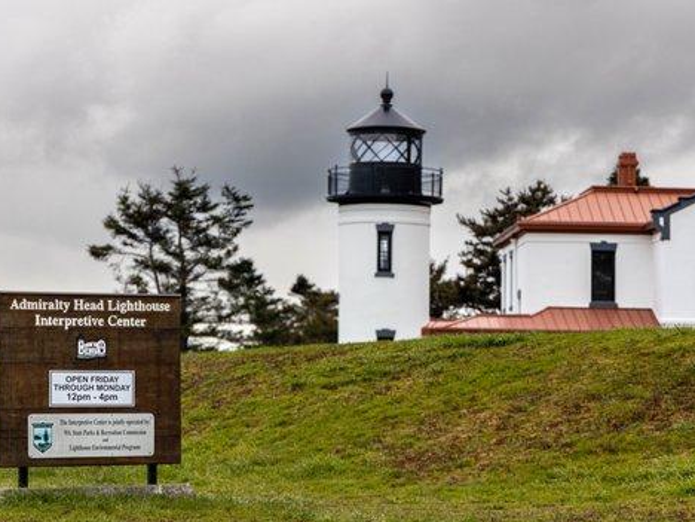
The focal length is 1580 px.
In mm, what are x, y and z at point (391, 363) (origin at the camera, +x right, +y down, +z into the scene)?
(909, 2127, 32848)

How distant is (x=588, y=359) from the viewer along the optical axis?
29610 mm

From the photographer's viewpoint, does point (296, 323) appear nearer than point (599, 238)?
No

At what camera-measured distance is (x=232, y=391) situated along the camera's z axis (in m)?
33.3

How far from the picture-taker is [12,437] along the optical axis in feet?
64.5

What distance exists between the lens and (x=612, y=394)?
26.6 m

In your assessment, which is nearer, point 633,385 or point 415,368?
point 633,385

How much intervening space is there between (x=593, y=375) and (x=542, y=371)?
1470 millimetres

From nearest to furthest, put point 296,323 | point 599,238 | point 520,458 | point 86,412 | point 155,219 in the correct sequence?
point 86,412
point 520,458
point 599,238
point 155,219
point 296,323

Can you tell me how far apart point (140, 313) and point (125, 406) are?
119 centimetres

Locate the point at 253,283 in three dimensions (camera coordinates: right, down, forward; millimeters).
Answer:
(-3995, 943, 67173)

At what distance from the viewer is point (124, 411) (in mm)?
20048

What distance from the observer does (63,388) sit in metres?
19.8

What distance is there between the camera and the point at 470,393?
1134 inches

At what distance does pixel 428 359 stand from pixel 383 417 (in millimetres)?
4769

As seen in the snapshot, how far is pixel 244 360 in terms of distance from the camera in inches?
1445

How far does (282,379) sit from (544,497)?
13.4 metres

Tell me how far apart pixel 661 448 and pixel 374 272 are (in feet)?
83.7

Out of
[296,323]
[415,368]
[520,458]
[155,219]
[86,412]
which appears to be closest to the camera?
[86,412]

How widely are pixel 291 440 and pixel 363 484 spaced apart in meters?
4.34

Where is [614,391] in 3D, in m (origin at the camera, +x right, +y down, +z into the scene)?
(4.52, 2.21, 26.74)

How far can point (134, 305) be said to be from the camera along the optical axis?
20.1 meters

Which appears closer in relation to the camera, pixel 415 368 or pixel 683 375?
pixel 683 375
